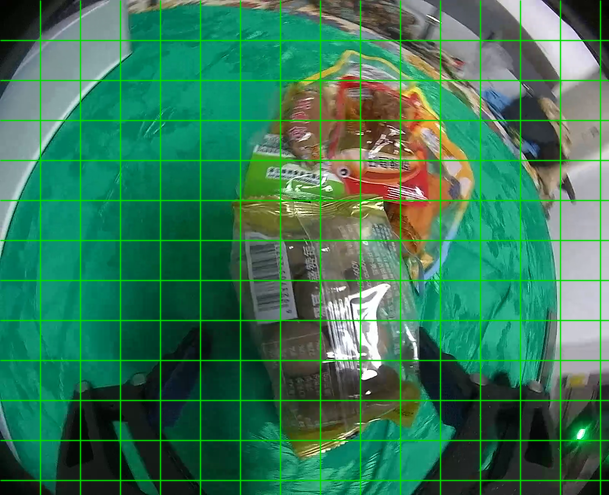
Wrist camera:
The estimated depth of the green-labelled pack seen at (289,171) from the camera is 144 millimetres.
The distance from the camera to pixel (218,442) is 102 millimetres.
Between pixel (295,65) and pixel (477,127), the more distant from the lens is pixel (477,127).
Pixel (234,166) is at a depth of 143 millimetres.
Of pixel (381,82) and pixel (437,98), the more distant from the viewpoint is pixel (437,98).
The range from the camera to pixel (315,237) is 90 millimetres.
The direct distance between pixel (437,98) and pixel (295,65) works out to 251 millimetres.
